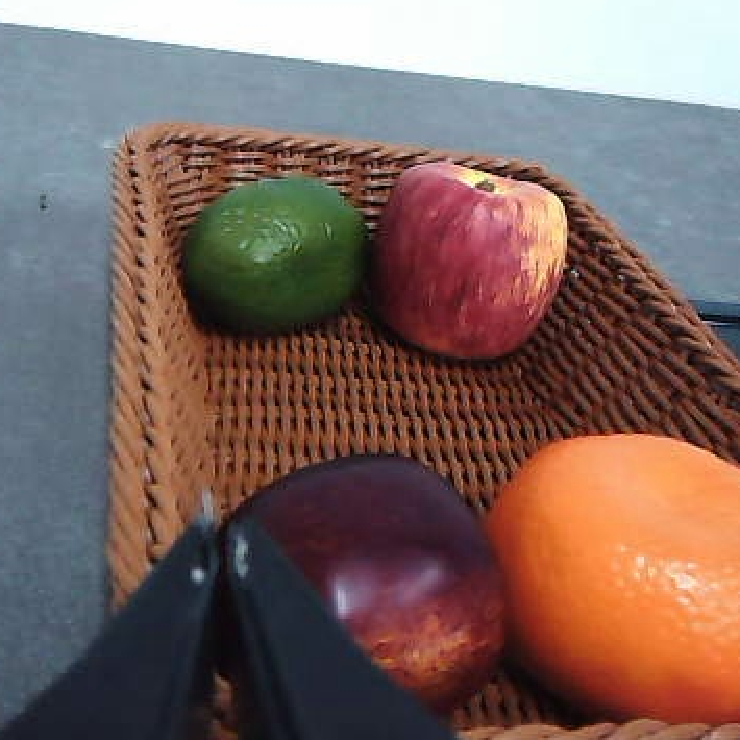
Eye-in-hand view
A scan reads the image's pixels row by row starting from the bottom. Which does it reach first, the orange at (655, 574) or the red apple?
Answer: the orange
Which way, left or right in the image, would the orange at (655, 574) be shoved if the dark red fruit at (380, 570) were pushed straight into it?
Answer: right
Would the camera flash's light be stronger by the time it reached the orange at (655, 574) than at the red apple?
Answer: yes
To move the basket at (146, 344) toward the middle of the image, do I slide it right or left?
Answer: right
